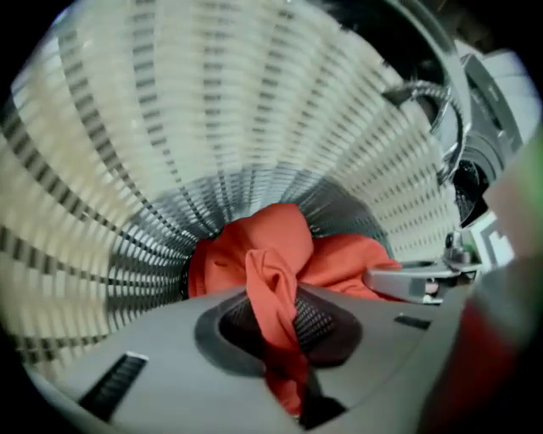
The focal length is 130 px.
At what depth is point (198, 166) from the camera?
10.0 centimetres

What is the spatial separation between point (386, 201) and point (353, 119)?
137 millimetres

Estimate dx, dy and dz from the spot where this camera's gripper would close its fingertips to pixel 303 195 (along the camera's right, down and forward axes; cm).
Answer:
(4.7, -9.6, 10.8)

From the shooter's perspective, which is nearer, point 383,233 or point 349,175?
point 349,175

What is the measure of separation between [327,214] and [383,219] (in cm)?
10.6

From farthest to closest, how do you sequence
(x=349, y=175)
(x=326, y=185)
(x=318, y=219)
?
1. (x=318, y=219)
2. (x=326, y=185)
3. (x=349, y=175)

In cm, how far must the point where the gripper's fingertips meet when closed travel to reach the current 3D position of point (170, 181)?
13.0

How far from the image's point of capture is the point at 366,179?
0.485 feet

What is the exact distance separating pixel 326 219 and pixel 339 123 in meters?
0.196

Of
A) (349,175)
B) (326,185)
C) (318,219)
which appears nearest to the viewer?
(349,175)

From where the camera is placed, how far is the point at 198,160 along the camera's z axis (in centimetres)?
9.5

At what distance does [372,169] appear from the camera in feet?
0.437

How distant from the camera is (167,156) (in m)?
0.075

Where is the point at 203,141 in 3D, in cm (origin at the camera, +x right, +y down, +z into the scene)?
(-5.4, -6.2, 8.4)

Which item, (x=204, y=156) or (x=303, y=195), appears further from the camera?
(x=303, y=195)

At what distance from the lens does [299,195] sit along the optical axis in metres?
0.218

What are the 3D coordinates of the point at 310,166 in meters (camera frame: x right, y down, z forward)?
(0.049, -0.068, 0.153)

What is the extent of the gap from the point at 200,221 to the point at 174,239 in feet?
0.141

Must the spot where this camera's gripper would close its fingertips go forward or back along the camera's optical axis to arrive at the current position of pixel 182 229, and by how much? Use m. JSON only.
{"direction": "forward", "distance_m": 0.040}

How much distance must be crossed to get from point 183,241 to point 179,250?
0.016 meters

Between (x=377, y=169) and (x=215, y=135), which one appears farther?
(x=377, y=169)

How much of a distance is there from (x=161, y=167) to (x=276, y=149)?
0.106m

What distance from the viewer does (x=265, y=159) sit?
5.20 inches

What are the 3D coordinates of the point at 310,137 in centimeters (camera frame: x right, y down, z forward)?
(3.9, -8.4, 11.5)

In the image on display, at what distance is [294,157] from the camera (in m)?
0.138

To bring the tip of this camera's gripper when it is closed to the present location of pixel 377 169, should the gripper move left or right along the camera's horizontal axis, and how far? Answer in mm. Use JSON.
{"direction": "right", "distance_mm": 125}

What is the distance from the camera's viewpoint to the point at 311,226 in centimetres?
30.6
